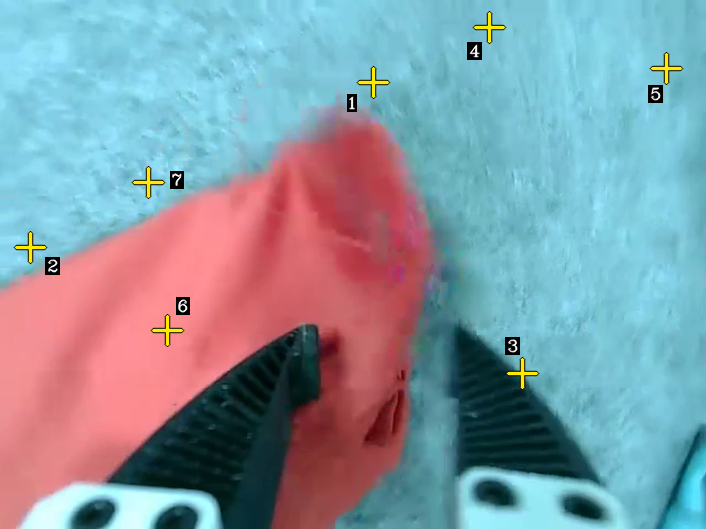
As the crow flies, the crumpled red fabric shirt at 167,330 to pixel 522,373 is 5.3 inches.
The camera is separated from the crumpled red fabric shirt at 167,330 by 6.2 inches.
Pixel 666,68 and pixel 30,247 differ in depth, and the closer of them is pixel 30,247.
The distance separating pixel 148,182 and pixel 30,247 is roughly 1.8 inches.
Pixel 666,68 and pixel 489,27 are 3.3 inches apart.
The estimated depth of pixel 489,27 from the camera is 8.0 inches.
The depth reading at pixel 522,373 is 7.9 inches.
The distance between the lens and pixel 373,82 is 7.5 inches.
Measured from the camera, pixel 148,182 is 7.0 inches away.
